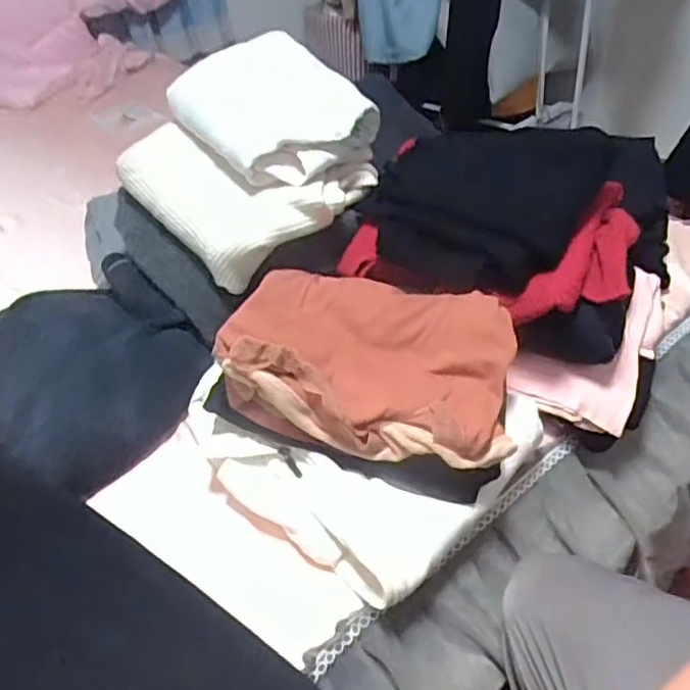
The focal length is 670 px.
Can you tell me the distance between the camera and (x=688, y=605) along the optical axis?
0.522 m

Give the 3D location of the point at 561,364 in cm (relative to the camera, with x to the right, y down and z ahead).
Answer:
(23.9, 2.2, 74.0)

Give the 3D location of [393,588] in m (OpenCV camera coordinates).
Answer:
(0.043, 0.218, 0.602)

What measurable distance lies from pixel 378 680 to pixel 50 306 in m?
0.586

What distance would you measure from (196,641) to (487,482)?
29.5 cm

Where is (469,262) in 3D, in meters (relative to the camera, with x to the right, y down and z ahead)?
(0.140, -0.093, 0.761)

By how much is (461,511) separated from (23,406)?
48.8cm

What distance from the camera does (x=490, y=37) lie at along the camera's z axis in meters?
2.179

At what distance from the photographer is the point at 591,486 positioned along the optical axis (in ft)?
2.543

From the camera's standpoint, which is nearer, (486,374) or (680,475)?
(486,374)

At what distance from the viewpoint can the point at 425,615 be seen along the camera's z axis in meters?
0.649

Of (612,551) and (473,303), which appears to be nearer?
(473,303)

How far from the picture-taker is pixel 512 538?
711mm

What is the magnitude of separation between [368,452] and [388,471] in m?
0.027

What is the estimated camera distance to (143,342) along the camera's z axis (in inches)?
29.05

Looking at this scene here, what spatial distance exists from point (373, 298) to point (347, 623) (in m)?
0.324

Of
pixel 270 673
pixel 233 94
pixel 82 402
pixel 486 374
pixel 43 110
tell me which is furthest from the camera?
pixel 43 110

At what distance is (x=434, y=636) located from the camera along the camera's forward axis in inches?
25.48

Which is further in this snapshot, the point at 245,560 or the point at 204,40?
the point at 204,40

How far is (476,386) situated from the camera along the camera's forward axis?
0.653 meters

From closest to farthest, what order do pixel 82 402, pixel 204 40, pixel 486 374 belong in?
pixel 486 374 < pixel 82 402 < pixel 204 40

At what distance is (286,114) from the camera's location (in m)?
0.861

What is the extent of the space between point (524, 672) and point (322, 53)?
2.475 m
